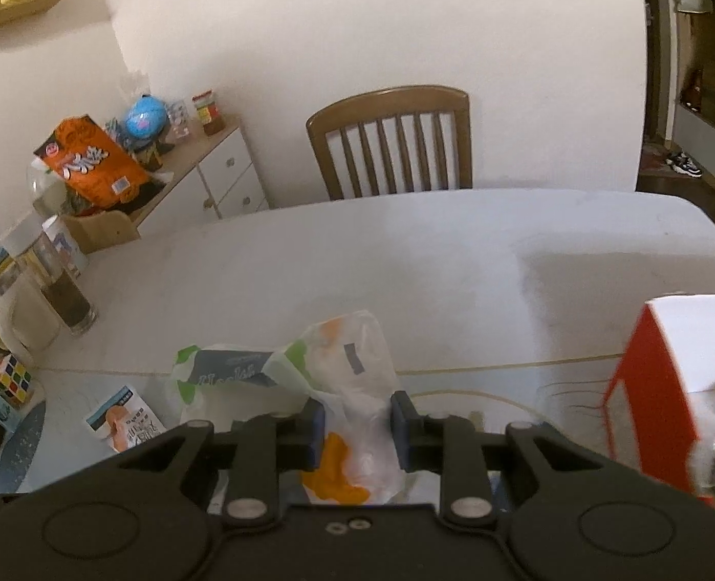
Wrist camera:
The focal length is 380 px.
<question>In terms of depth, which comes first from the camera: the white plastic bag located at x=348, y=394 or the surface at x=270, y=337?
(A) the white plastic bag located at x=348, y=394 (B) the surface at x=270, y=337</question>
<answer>(A) the white plastic bag located at x=348, y=394</answer>
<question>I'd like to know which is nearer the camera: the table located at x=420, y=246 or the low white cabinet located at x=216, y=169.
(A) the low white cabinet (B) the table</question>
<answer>(B) the table</answer>
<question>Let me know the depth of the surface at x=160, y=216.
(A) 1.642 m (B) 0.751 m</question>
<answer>(B) 0.751 m</answer>
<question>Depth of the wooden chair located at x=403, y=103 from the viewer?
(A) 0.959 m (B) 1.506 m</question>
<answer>(A) 0.959 m</answer>
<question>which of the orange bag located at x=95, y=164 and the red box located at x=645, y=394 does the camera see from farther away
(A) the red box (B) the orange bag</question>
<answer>(B) the orange bag</answer>
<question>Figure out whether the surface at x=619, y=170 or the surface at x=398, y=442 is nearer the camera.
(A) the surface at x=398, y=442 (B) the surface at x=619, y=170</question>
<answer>(A) the surface at x=398, y=442</answer>
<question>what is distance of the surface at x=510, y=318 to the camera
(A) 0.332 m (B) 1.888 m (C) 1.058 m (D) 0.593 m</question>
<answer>(A) 0.332 m</answer>
